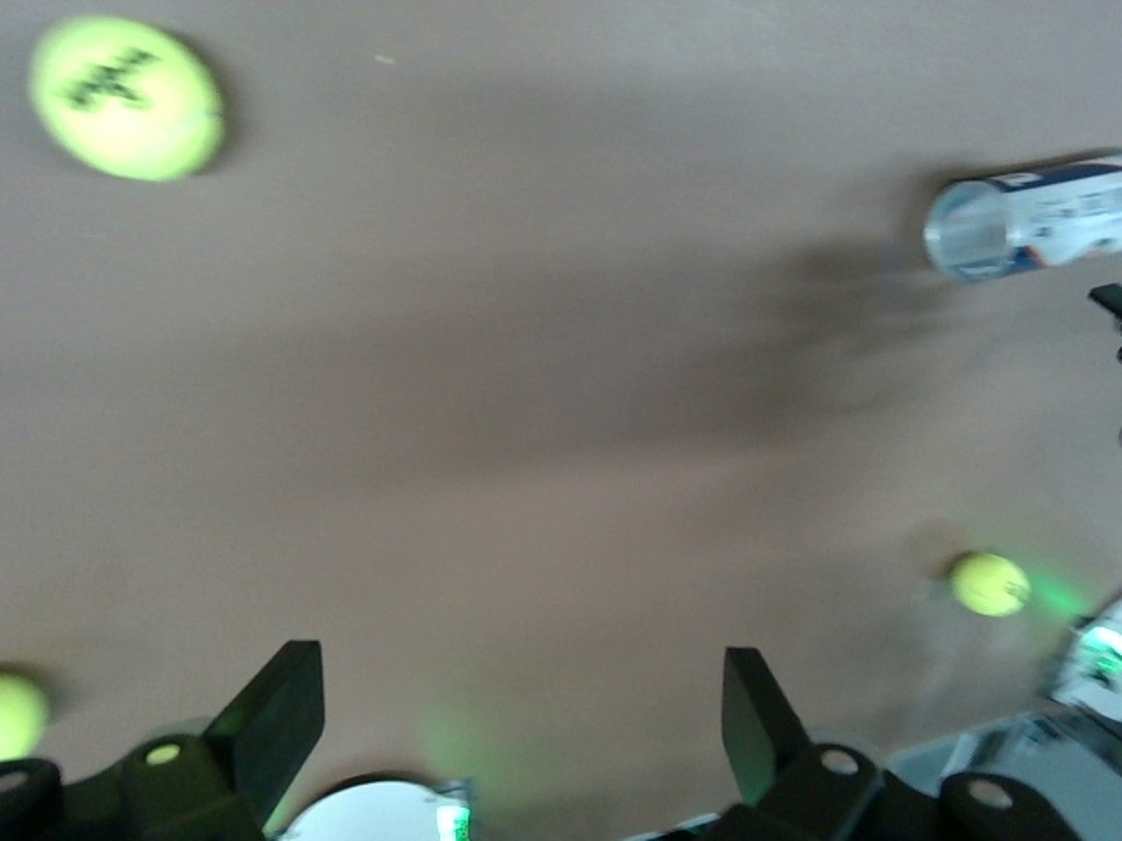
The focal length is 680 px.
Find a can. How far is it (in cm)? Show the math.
Pixel: (1035, 214)
Opposite edges: (1017, 171), (1035, 269)
Size in pixels = √((1035 − 1017)² + (269 − 171)²) = 100 px
Actual size ≈ 7.3 cm
Distance from the camera = focal length × actual size ÷ size in pixels = 680 × 7.3 ÷ 100 = 49.6 cm
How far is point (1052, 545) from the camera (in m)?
0.823
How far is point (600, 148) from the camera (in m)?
0.427
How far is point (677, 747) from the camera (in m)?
0.769
